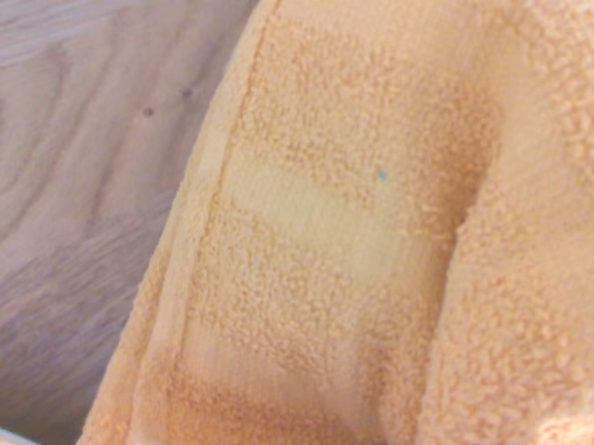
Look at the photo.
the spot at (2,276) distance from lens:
15.7 centimeters
